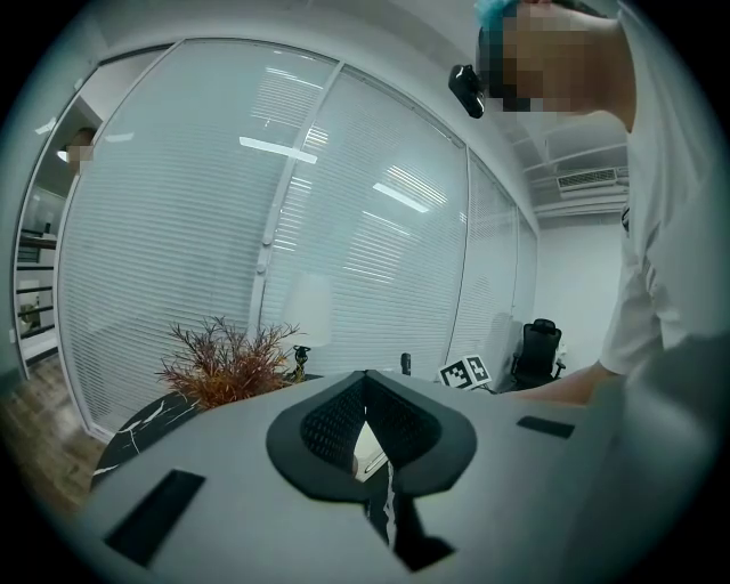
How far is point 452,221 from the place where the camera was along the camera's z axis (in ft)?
3.070

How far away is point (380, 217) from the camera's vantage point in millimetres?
720

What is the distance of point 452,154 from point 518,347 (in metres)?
2.292

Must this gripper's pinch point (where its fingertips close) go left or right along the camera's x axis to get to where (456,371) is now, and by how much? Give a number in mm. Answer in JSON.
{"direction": "right", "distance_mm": 170}

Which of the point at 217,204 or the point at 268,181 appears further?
the point at 268,181

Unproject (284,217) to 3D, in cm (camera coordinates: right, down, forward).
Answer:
(-28.6, -25.7, 55.3)

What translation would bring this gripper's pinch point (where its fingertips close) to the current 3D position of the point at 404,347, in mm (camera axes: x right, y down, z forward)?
(190, 239, 721)

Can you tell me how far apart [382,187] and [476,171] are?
3.299 ft

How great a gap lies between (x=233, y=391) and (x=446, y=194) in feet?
4.048

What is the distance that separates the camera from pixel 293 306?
39.8 centimetres

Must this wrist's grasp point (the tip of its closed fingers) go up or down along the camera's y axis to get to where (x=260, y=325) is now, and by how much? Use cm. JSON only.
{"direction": "down", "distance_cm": 7.5}

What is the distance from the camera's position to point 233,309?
50.1 cm

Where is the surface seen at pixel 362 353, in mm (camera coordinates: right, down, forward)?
(-13, 279, 726)

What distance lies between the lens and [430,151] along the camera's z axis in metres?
0.840

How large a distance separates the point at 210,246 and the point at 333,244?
0.437 meters

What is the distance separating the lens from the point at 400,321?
80.8 cm

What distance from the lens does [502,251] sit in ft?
4.203

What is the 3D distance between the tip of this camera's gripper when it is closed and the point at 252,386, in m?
0.268

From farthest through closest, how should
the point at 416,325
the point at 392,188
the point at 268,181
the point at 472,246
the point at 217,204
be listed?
the point at 472,246 → the point at 416,325 → the point at 392,188 → the point at 268,181 → the point at 217,204

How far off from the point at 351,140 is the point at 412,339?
999 millimetres

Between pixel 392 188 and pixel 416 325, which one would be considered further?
pixel 416 325

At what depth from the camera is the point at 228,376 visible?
220 mm

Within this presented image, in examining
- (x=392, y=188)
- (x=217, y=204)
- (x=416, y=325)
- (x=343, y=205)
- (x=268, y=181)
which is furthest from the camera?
(x=416, y=325)

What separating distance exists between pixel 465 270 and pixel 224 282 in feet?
4.064

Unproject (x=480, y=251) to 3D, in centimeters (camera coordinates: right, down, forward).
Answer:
(83.3, -27.4, 109.0)

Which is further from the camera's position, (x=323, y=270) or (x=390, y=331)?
(x=390, y=331)

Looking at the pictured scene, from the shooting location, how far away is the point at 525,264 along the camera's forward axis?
5.346 feet
